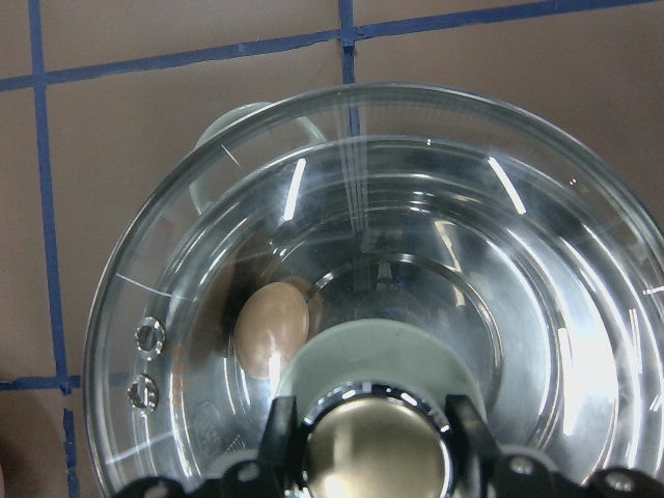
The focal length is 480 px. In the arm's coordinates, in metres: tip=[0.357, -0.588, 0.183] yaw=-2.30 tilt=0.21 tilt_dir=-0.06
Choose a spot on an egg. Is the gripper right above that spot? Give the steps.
Egg: at (273, 321)
Spot straight below the gripper: (369, 422)
Error right in the picture ≈ -0.062 m
Error up in the picture ≈ 0.023 m
Picture right, in the arm's axes = (cos(yaw), sin(yaw)) = (cos(-2.30), sin(-2.30)) = (-0.666, -0.746)
Picture up, in the arm's axes = (-sin(yaw), cos(yaw)) = (0.746, -0.666)
Move = error right × picture right + error up × picture up = -0.062 × (-0.666, -0.746) + 0.023 × (0.746, -0.666) = (0.058, 0.031) m
Target = tip + move = (0.357, -0.588) + (0.058, 0.031) = (0.415, -0.557) m
Length of the move = √(0.058² + 0.031²) = 0.066 m
Lined up (within 0.02 m)? 0.066 ≥ 0.02, so no
